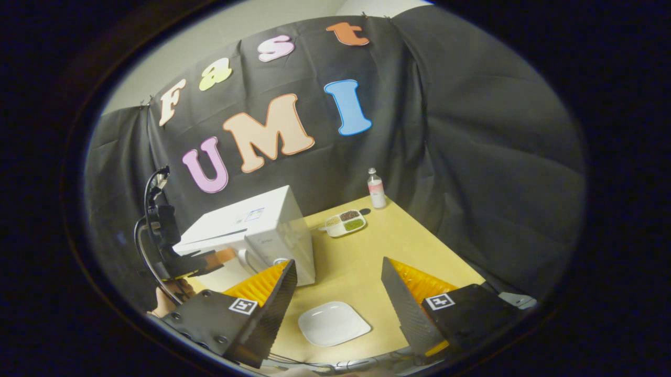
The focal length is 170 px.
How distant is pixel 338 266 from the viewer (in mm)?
470

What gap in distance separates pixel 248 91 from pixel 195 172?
558mm

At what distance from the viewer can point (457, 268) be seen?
0.984ft

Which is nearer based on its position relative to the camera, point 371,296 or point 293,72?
point 371,296

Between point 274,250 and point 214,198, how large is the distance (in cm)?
67.6

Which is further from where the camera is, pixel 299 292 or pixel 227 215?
pixel 227 215

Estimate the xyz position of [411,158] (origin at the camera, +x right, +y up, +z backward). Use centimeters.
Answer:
(41.4, 21.8, -83.2)

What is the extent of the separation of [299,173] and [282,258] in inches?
19.69

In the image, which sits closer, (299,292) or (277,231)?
(277,231)

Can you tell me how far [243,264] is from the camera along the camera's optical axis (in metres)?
0.305

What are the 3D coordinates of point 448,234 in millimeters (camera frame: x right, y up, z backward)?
(707, -295, -852)

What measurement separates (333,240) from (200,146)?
2.767 feet

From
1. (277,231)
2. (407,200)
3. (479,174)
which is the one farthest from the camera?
(407,200)

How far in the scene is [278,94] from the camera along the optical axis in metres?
0.601

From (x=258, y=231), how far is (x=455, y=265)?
0.485 m

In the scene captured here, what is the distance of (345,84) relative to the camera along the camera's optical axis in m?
0.627

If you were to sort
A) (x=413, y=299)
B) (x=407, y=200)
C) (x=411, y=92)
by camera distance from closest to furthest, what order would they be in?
(x=413, y=299), (x=411, y=92), (x=407, y=200)

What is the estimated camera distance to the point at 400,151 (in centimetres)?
80.5

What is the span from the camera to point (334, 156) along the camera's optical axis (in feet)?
2.489

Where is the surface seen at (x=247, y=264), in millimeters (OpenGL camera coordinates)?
(-196, -178, -301)

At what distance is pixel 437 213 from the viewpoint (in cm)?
90.8

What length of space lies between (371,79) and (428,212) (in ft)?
3.009

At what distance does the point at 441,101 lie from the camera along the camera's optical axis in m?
0.576
